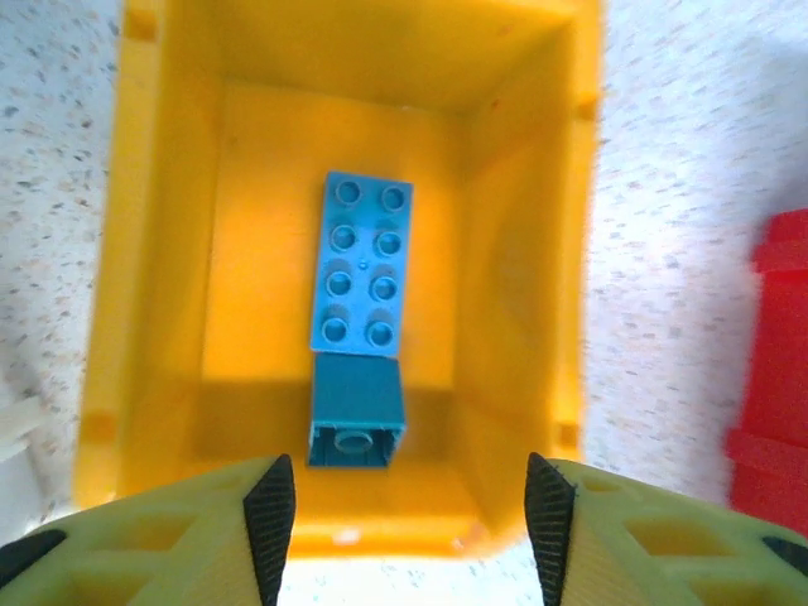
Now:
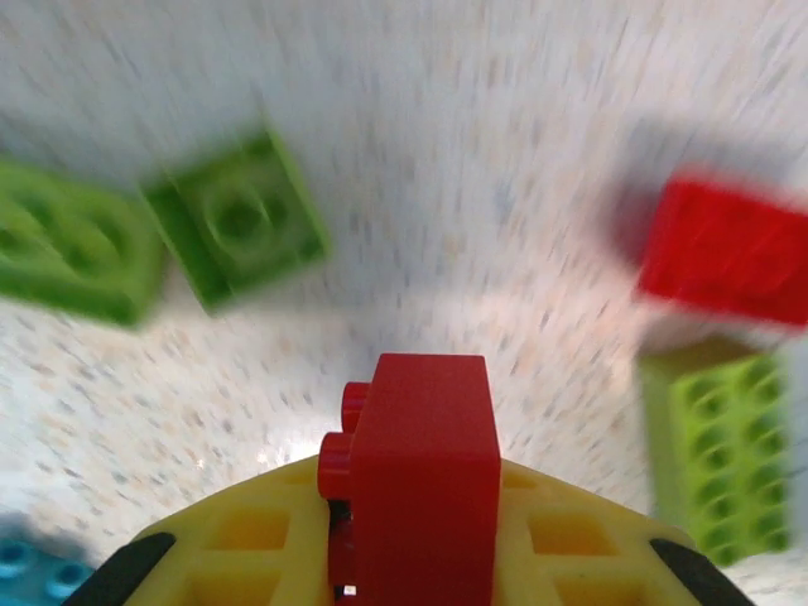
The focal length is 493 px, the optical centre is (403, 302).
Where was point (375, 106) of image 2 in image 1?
out of view
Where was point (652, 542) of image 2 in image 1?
on the gripper
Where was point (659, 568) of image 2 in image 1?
on the gripper
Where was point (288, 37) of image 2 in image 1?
out of view
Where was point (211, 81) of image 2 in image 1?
out of view
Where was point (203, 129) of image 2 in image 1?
out of view
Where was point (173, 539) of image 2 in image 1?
on the gripper
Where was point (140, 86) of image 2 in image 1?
out of view
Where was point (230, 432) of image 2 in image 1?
out of view
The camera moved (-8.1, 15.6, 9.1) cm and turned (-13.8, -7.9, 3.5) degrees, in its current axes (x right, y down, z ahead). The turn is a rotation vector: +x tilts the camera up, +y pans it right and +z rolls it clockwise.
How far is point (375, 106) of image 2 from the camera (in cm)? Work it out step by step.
In image 1: out of view, so can't triangulate
Depth ≈ 12.5 cm
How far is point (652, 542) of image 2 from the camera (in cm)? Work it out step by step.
In image 1: it moves with the camera, so can't triangulate
Depth ≈ 6.0 cm
